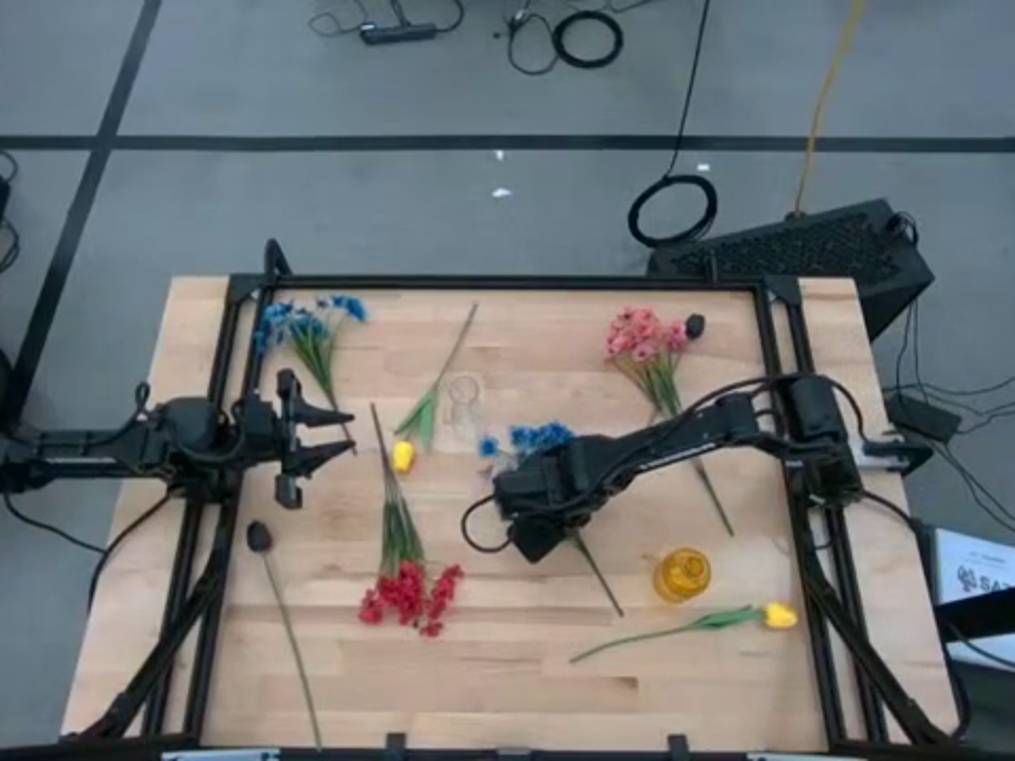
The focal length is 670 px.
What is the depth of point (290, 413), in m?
0.889
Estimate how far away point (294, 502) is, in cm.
83.3
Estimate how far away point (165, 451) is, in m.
0.833
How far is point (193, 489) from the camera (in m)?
0.912
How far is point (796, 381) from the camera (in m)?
0.716
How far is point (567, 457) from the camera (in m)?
0.788
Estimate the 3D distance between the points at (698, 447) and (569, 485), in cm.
15.6
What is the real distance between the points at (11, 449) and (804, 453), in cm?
95.2
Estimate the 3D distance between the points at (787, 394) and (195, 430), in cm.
66.1
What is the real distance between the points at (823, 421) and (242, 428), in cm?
68.2
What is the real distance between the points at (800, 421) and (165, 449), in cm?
73.8
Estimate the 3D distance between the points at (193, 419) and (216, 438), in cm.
4.8
